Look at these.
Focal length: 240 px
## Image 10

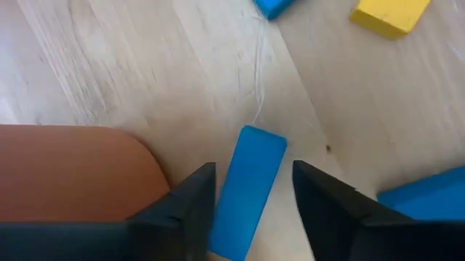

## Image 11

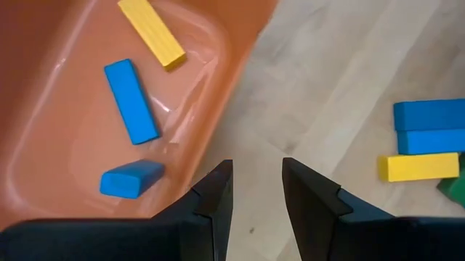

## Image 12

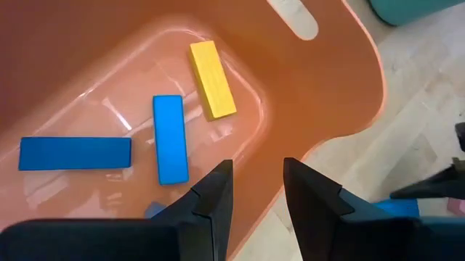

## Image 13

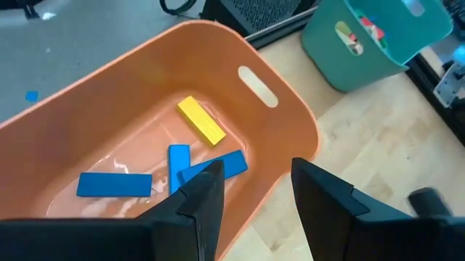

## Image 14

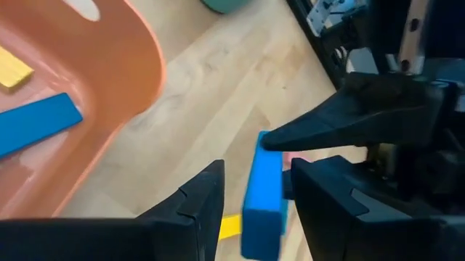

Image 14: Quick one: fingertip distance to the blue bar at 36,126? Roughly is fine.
7 inches
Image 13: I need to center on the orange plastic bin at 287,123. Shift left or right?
right
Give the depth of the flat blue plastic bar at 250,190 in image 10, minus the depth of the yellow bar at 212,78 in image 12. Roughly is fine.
-4 inches
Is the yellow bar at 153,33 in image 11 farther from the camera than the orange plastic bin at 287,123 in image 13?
no
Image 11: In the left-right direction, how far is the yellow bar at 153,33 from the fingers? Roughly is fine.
3 inches to the left
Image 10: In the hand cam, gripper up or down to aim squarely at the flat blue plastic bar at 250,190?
down
